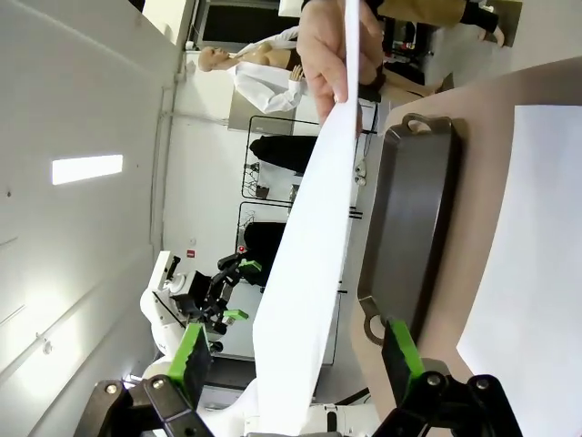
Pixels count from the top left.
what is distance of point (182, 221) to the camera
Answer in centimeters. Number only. 442
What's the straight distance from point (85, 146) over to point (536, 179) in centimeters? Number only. 294
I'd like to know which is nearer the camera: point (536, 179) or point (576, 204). point (576, 204)
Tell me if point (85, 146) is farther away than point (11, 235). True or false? true
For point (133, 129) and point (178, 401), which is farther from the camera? point (133, 129)
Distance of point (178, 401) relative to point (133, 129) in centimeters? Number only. 372
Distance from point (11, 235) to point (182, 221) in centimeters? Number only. 291
